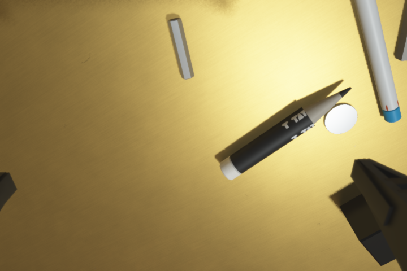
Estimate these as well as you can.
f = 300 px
1. Tell me whether the pen located at x=378, y=58 is left or right of the end effector. Answer in a sentence.
To grasp the pen located at x=378, y=58, the jaws have to slide right.
2. Tell me whether the marker located at x=278, y=136 is left or right of the end effector. Answer in a sentence.
To grasp the marker located at x=278, y=136, the jaws have to slide right.
3. Tell me whether the coin located at x=340, y=118 is left or right of the end effector. Answer in a sentence.
To grasp the coin located at x=340, y=118, the jaws have to slide right.
4. Distance and direction, both horizontal and vertical, from the gripper's aim to the driver bit located at x=181, y=48? Measure in cm. Answer in a sentence.
Along its own axes, the gripper should go toward the driver bit located at x=181, y=48 by 0.8 cm to the left and 1.7 cm up.
